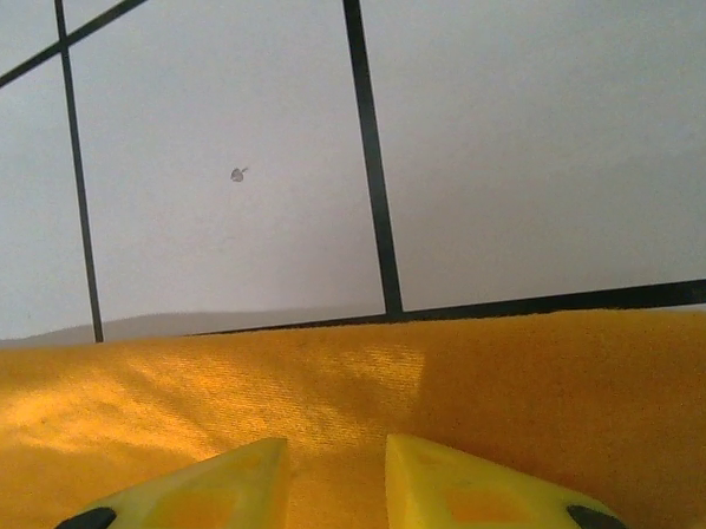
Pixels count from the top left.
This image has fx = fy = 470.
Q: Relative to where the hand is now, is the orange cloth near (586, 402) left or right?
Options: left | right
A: right
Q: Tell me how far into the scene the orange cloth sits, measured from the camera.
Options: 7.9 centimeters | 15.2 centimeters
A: 7.9 centimeters
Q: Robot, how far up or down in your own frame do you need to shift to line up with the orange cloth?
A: 2.0 centimeters up
